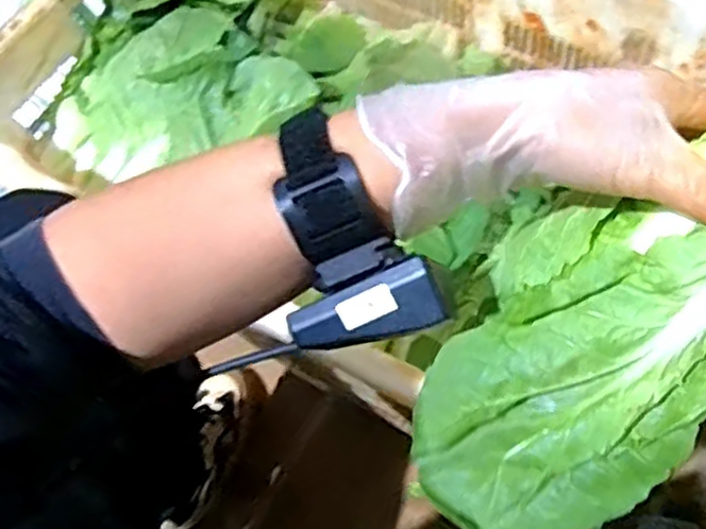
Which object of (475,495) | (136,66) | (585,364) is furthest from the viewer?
(136,66)

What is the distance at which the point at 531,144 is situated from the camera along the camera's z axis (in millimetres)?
272

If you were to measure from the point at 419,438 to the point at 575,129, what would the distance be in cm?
16.5

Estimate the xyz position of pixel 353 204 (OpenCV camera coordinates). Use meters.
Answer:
(0.001, -0.025, 0.294)

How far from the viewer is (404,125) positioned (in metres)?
0.271

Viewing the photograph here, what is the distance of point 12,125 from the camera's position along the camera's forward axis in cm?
76.5

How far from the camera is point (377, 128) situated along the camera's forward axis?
27.2cm

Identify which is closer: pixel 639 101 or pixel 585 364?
pixel 639 101

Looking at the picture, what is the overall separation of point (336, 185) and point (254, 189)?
0.032m

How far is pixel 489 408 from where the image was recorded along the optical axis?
317 millimetres

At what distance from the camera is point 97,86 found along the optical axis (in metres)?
0.777

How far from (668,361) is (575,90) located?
124mm

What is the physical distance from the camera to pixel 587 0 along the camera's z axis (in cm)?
70.5

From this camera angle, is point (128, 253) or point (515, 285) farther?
point (515, 285)

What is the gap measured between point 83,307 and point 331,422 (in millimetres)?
618

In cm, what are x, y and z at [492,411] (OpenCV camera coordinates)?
(6.5, 6.8, 31.7)

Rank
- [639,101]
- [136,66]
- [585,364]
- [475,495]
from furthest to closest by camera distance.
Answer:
[136,66] > [475,495] > [585,364] > [639,101]

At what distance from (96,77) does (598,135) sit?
64.1cm

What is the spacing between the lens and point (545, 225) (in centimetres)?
33.9

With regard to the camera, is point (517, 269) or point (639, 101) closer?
point (639, 101)

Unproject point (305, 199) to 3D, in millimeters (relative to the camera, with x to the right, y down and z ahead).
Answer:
(-18, -26, 289)

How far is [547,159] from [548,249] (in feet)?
0.237

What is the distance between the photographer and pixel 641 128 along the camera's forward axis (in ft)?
0.875
